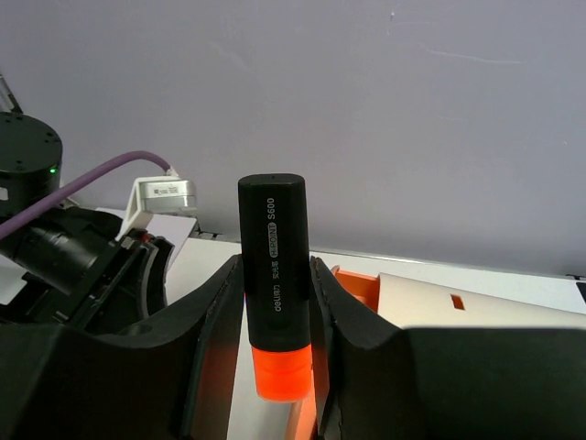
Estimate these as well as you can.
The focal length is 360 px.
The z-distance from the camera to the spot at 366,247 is 26 in.
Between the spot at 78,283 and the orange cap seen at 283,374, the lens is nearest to the orange cap seen at 283,374.
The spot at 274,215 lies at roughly 5 in from the camera.
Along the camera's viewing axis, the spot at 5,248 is 11 in out.
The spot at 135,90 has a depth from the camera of 22 in.
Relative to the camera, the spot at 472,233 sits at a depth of 24 in.
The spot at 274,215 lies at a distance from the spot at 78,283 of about 9 in.
